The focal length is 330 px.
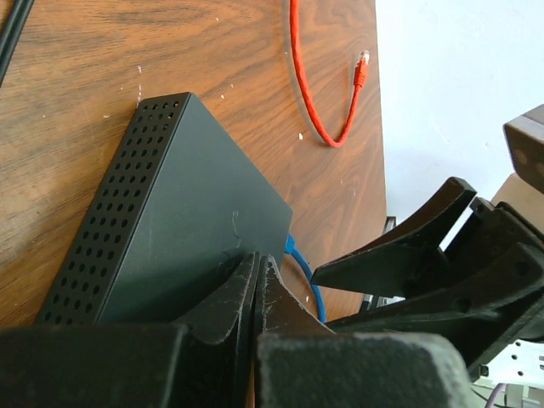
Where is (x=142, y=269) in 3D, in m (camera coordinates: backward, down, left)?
(-0.096, 0.018, 0.039)

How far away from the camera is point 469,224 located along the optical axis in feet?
0.71

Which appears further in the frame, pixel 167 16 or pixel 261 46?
pixel 261 46

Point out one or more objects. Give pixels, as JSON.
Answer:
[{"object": "red cable", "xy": [360, 75]}]

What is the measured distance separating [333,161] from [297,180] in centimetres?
9.7

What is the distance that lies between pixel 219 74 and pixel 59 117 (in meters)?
0.09

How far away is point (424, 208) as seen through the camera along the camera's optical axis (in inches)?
9.03

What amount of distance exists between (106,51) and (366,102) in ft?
1.40

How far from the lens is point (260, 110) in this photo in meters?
0.20

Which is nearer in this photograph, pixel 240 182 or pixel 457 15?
pixel 240 182

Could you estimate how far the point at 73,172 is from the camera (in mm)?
103

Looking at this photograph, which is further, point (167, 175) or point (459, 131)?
point (459, 131)

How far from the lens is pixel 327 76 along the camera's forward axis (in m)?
0.32

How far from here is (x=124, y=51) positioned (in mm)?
117

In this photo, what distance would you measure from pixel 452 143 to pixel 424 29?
202mm

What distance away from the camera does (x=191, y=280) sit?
116mm

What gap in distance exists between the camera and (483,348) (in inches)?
6.82

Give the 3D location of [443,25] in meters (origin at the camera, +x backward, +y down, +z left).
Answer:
(-0.526, -0.292, -0.266)
